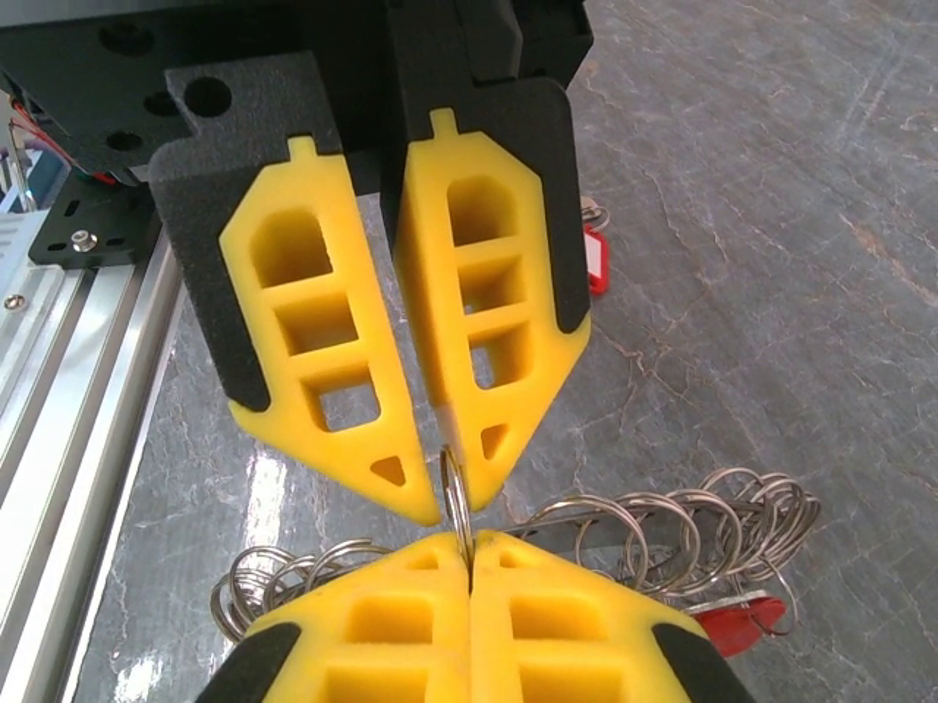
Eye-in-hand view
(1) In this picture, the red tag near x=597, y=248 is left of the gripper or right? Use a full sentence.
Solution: To line up with the red tag near x=597, y=248, the gripper must shift right.
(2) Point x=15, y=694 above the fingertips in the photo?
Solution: No.
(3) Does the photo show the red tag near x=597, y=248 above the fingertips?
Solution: Yes.
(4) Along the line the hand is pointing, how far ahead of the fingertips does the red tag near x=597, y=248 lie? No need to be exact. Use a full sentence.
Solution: For the fingertips to be even with the red tag near x=597, y=248, the arm must advance 25 cm.
